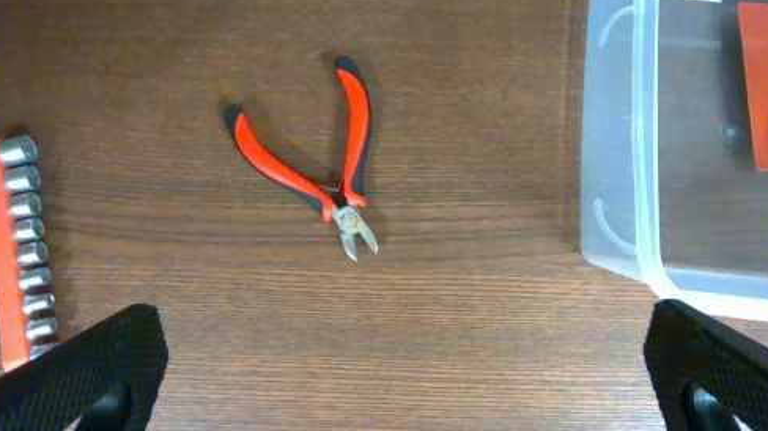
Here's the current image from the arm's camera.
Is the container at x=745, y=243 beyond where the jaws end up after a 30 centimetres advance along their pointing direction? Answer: No
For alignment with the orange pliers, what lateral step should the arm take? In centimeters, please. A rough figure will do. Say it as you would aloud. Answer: Left: four centimetres
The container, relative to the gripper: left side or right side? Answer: Right
